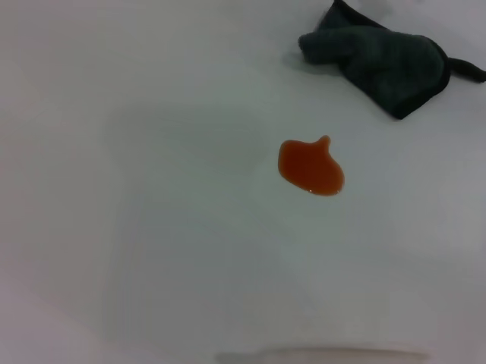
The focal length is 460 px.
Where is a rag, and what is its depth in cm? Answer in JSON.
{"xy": [380, 57], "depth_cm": 34.6}
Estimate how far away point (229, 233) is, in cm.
26.0
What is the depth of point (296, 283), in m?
0.257
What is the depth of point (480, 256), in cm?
30.8
